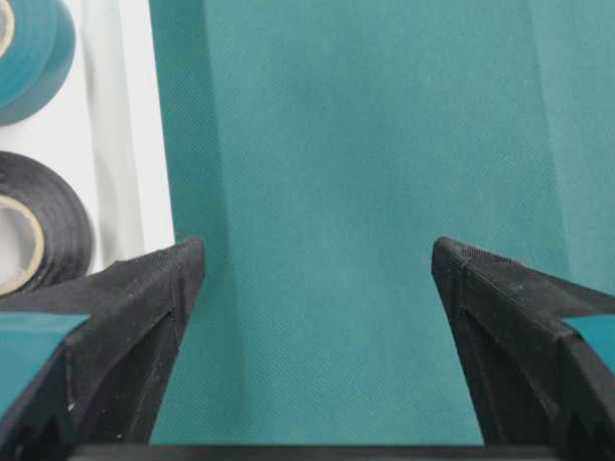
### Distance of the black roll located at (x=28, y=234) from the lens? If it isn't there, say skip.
260 millimetres, roughly.

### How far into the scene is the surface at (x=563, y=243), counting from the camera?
About 247 millimetres from the camera.

